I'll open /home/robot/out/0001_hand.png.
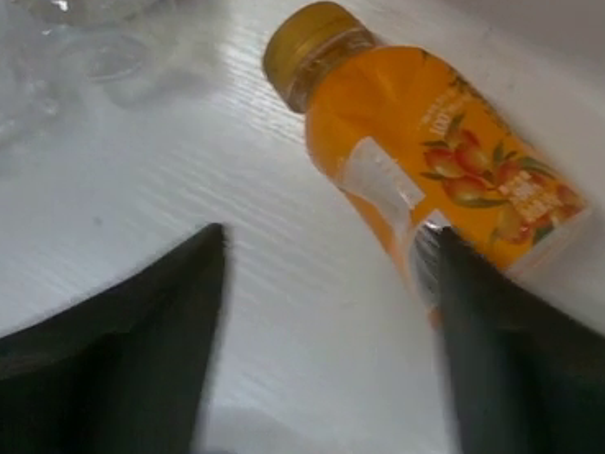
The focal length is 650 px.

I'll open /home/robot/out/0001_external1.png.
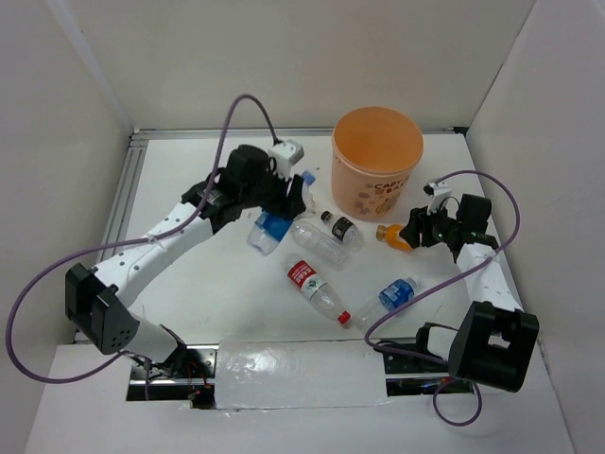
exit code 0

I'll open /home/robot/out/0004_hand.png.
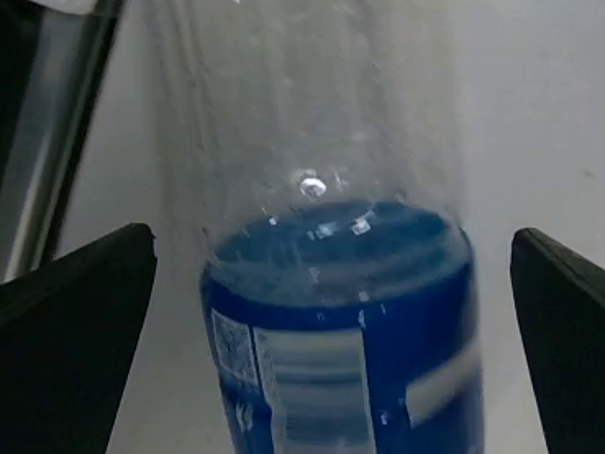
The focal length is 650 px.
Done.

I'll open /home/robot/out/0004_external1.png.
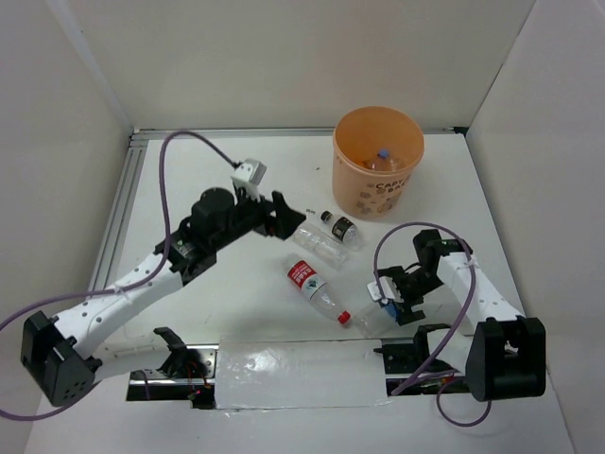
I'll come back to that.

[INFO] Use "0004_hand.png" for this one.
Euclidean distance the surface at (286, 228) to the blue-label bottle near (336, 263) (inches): 0.6
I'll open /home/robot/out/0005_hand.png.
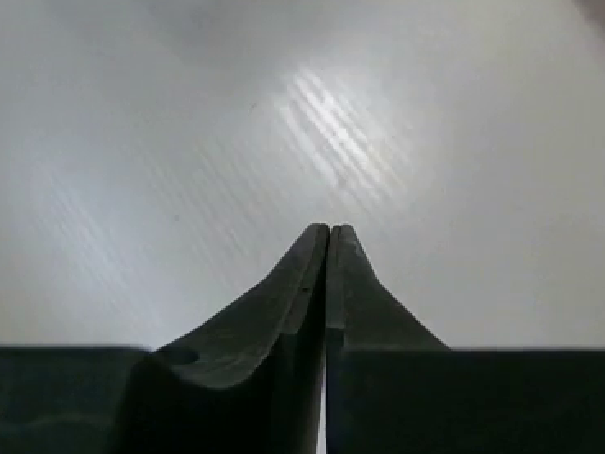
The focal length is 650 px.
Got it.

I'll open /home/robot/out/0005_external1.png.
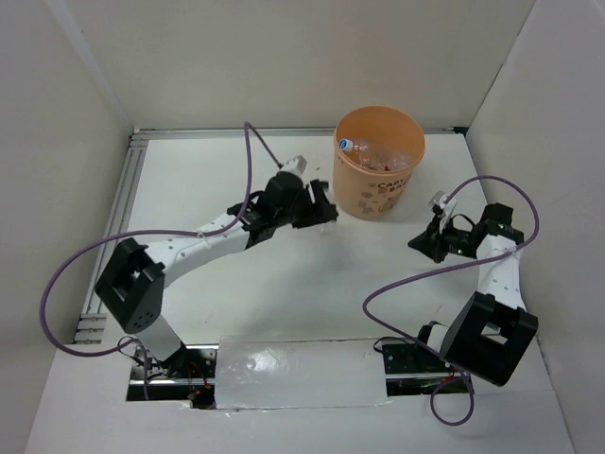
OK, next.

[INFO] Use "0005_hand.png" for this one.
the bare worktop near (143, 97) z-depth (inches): 12.3
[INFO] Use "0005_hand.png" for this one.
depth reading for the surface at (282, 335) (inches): 3.4
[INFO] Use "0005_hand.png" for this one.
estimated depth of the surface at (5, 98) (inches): 12.9
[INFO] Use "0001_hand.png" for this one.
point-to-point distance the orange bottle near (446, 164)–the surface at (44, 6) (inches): 5.9
